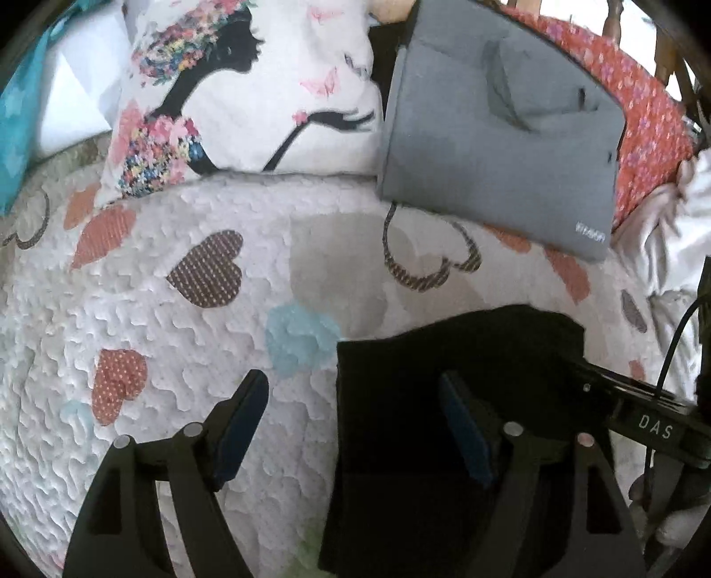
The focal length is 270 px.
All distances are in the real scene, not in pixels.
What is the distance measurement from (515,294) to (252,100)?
313 millimetres

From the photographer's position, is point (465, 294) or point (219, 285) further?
point (465, 294)

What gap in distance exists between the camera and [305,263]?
217 mm

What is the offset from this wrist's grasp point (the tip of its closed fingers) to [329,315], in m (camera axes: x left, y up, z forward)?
(0.017, 0.023, 0.063)

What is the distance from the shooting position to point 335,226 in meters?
0.244

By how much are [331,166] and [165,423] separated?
0.273 meters

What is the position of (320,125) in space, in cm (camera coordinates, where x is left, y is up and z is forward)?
(3.2, 16.9, 22.6)

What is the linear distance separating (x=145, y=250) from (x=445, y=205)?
0.309 m

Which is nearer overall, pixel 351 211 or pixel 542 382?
pixel 542 382

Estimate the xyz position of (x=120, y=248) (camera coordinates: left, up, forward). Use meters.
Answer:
(0.231, 0.051, 0.194)

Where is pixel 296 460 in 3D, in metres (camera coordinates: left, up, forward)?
(0.033, -0.092, 0.134)

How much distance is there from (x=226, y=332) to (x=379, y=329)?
10.7 centimetres

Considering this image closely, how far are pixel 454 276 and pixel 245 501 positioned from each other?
23.0cm

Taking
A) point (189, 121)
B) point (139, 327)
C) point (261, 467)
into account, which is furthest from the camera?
point (189, 121)

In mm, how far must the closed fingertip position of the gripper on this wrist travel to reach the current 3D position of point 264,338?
76

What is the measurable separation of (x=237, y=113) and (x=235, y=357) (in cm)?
22.4

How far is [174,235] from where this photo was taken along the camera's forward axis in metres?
0.213

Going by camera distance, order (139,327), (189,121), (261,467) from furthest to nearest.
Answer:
(189,121)
(139,327)
(261,467)

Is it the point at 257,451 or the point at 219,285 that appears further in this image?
the point at 219,285

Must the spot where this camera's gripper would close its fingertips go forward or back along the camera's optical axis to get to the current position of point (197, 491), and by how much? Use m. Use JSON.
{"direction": "back", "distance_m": 0.084}

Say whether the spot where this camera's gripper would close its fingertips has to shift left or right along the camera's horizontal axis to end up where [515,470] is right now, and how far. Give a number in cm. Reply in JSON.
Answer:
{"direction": "right", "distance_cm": 4.3}

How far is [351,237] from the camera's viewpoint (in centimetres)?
23.9

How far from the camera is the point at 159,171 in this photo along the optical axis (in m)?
0.218

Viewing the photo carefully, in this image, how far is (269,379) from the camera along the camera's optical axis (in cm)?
16.2

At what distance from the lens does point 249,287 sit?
19.7 centimetres

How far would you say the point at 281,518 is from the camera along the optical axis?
11.2 cm

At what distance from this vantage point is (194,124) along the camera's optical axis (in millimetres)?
196
